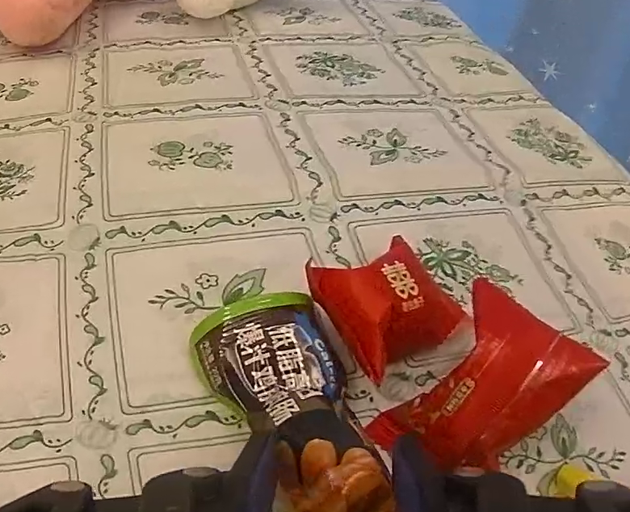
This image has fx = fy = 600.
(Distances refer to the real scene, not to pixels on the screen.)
Going straight from pixel (211,428) to pixel (89,70) covers 23.7 cm.
Measured point to point, pixel (358,224) and pixel (571,420) are 12.0 cm apart.
As for pixel (211,428) and pixel (358,224), the farther away is pixel (358,224).
